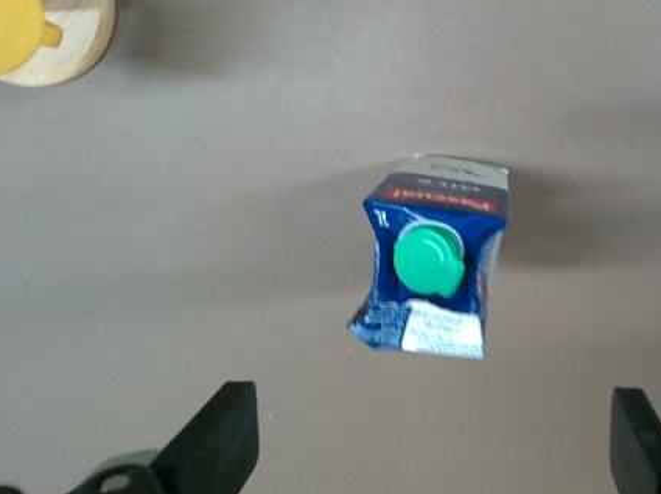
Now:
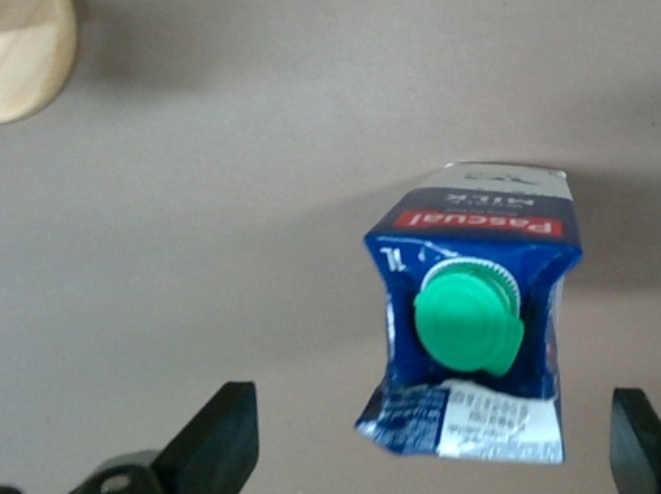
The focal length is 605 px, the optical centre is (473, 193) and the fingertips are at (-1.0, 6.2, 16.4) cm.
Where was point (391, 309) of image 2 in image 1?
[378, 250]
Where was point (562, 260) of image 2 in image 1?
[493, 228]
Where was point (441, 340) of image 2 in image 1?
[409, 273]
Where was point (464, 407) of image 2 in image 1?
[420, 319]
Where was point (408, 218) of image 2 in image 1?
[392, 191]
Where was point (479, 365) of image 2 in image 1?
[434, 290]
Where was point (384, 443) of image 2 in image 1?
[366, 340]
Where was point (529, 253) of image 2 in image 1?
[472, 222]
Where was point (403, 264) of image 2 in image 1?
[387, 222]
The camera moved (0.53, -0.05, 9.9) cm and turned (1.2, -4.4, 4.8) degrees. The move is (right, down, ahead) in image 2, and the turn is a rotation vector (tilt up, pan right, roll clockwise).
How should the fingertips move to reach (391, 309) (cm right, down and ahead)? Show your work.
Match in image 1: (378, 250)
Lens distortion: small
Corrected for the turn = (378, 250) rotated by (-1.2, 4.4, -4.8) degrees = (430, 268)
Disparity in y = 268 − 309 = -41 px
Pixels from centre = 268 − 193 = 75 px
Depth = (focal length × move down − pixels from centre × move ahead) ÷ disparity = (605 × (-0.05) − 75 × 9.9) ÷ (-41) = (-30.25 − 742.5) ÷ (-41) = -772.75 ÷ (-41) = 18.8 cm
Right of the camera = (x − centre x) × depth ÷ focal length = (391 − 473) × 18.8 ÷ 605 = -2.5 cm
Down from the camera = (y − centre y) × depth ÷ focal length = (309 − 193) × 18.8 ÷ 605 = 3.6 cm
Offset = (right, down, depth) − fingertips = (-2.5, 3.6, 18.8) − (-1.0, 6.2, 16.4) = (-1.5, -2.6, 2.4) cm
If I closed now, would that point be between the fingertips? no
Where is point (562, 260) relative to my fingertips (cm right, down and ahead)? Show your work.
Match in image 1: (493, 228)
Lens distortion: small
Corrected for the turn = (493, 228) rotated by (-1.2, 4.4, -4.8) degrees = (543, 237)
Disparity in y = 237 − 260 = -23 px
Pixels from centre = 237 − 193 = 44 px
Depth = (focal length × move down − pixels from centre × move ahead) ÷ disparity = (605 × (-0.05) − 44 × 9.9) ÷ (-23) = (-30.25 − 435.6) ÷ (-23) = -465.85 ÷ (-23) = 20.3 cm
Right of the camera = (x − centre x) × depth ÷ focal length = (562 − 473) × 20.3 ÷ 605 = 3.0 cm
Down from the camera = (y − centre y) × depth ÷ focal length = (260 − 193) × 20.3 ÷ 605 = 2.2 cm
Offset = (right, down, depth) − fingertips = (3.0, 2.2, 20.3) − (-1.0, 6.2, 16.4) = (4.0, -4.0, 3.9) cm
If I closed now, would that point be between the fingertips? no
